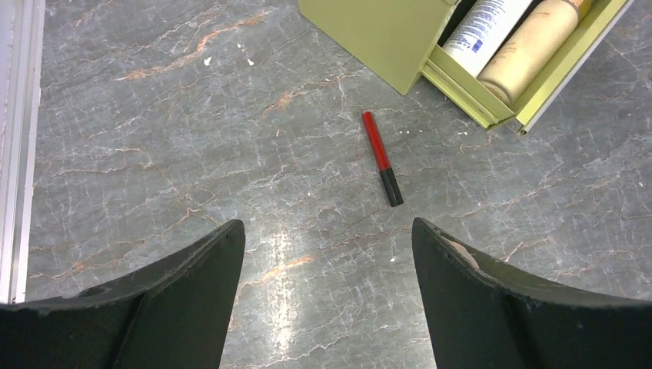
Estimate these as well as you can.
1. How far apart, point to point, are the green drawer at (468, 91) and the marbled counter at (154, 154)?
321 mm
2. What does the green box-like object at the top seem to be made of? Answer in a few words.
Painted metal, it seems
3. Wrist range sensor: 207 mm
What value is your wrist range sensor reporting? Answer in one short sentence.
My wrist range sensor is reporting 207 mm.
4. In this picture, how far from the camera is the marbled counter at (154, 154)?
348 mm
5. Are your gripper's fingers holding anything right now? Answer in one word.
No
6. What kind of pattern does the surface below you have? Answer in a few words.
Marble-like veins and streaks
